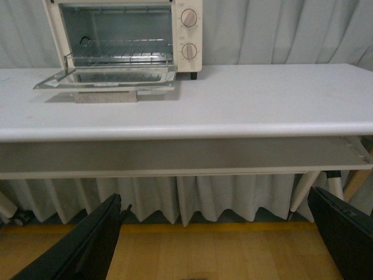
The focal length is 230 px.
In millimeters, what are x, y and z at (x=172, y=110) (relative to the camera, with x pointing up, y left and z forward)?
(64, 28, 469)

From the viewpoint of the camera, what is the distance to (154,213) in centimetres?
109.6

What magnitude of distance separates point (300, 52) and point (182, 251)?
2.835 feet

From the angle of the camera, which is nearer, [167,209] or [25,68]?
[25,68]

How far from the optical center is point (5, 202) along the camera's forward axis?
1.041 metres

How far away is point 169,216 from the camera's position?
3.420 feet

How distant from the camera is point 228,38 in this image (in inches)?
26.51

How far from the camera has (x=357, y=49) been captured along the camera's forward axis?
723 mm

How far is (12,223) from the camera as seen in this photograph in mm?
1110

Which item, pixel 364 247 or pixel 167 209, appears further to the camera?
pixel 167 209

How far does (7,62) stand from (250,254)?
3.583ft

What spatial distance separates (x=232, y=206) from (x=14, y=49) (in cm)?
97.5

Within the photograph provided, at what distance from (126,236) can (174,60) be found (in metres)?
0.790

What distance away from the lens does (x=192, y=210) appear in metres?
1.043

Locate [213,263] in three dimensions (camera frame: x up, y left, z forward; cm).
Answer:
(-48.5, -10.7, 92.8)

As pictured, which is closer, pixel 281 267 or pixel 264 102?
pixel 264 102

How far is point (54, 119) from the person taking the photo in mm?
445
